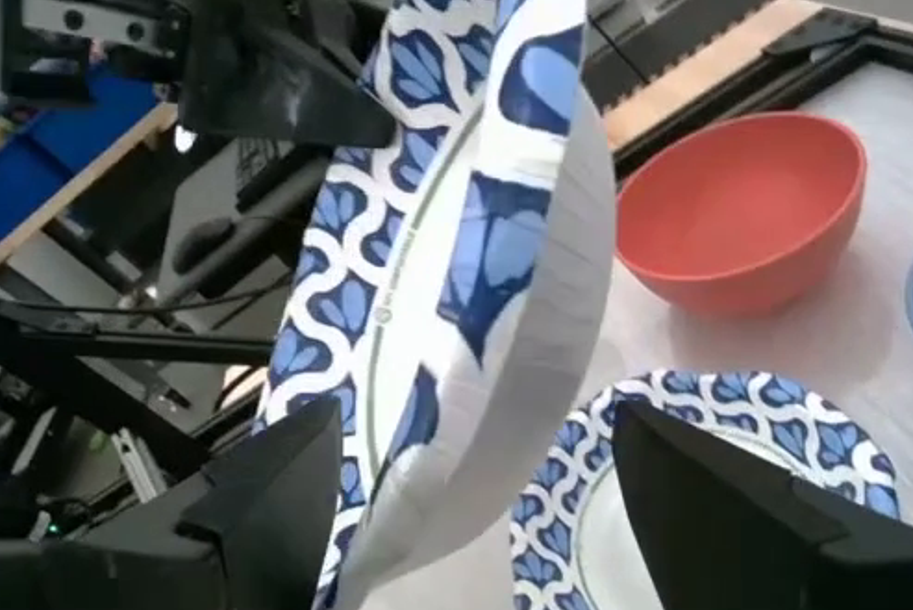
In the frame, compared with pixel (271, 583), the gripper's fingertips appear higher.
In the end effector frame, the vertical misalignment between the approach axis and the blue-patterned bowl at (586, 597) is 0.185 m down.
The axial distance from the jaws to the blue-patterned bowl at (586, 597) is 0.142 m.
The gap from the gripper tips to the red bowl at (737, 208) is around 0.408 m.
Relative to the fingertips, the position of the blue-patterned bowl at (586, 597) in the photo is lower.
